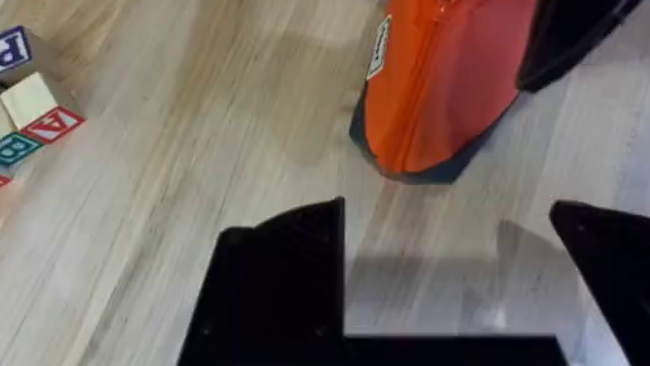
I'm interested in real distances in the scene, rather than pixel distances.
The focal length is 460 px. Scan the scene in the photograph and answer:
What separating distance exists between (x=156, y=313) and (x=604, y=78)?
0.329 meters

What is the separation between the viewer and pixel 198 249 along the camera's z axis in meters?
0.300

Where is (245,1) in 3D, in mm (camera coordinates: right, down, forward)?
(-58, -133, 336)

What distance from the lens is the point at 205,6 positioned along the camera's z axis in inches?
13.31

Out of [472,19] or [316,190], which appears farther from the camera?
[316,190]

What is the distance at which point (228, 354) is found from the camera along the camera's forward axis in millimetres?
114

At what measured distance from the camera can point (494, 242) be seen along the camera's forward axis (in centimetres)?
28.1

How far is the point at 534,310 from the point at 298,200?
0.160 meters

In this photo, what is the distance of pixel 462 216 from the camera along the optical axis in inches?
11.28

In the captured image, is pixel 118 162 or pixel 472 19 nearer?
pixel 472 19

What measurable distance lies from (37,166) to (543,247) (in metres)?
0.340

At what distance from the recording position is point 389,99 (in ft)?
0.820

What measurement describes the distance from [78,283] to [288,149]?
0.160 meters

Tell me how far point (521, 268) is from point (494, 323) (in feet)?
0.122

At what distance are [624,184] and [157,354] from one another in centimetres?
30.9

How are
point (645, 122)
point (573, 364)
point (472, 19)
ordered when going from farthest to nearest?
point (645, 122) → point (573, 364) → point (472, 19)

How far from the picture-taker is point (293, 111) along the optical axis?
0.313 m

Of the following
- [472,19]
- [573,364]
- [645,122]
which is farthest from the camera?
[645,122]

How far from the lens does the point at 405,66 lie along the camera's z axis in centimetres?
23.3

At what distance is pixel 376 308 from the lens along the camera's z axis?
0.919 ft

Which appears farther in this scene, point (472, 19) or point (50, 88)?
point (50, 88)

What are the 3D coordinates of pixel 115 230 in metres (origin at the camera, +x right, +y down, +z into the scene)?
(-0.137, 0.031, 0.308)

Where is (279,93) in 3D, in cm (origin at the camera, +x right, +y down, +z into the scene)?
(-3.1, -6.2, 31.7)
